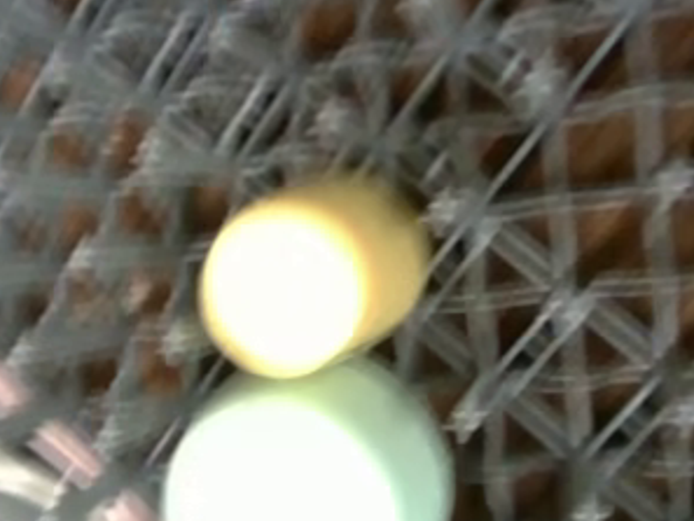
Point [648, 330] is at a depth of 32 centimeters.
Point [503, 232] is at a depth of 34 centimeters.
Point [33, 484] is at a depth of 38 centimeters.
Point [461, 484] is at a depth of 35 centimeters.
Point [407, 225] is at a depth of 30 centimeters.
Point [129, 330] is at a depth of 39 centimeters.
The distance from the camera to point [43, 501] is 39 centimeters.
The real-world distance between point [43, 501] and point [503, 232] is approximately 27 centimeters.
